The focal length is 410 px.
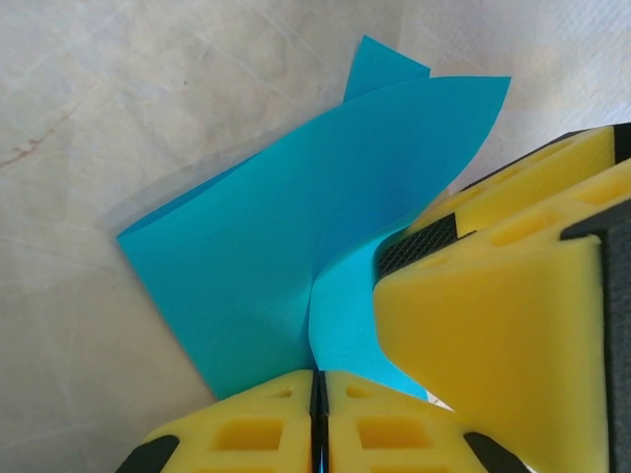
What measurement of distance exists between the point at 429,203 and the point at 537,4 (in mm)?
92

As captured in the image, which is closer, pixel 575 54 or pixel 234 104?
pixel 234 104

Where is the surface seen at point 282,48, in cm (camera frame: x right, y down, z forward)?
(-0.6, -3.6, 7.8)

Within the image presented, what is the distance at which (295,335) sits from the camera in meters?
0.087

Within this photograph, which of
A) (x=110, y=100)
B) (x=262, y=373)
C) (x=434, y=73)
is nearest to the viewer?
(x=110, y=100)

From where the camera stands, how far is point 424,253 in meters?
0.101

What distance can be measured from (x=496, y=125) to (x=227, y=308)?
10.8cm

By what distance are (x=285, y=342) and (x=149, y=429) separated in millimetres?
30

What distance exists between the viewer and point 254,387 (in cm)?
8.1

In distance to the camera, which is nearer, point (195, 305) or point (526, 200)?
point (195, 305)

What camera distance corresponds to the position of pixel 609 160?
0.093 meters

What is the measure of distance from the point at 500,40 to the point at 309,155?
8.9 centimetres

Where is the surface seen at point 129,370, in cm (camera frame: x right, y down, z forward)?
(-3.1, 2.2, 6.8)

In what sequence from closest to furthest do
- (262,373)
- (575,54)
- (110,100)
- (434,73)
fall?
(110,100)
(262,373)
(434,73)
(575,54)

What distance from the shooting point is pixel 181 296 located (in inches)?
2.79

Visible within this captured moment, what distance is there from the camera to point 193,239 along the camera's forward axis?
0.071 metres

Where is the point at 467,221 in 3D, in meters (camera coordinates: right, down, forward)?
(0.037, -0.004, 0.098)

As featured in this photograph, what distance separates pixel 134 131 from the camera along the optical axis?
0.063m

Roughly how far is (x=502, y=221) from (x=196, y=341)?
58 millimetres

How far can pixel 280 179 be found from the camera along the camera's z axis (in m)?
0.080

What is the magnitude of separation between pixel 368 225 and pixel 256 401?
1.82 inches

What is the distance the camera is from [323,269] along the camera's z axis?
0.294 ft

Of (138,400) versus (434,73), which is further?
(434,73)
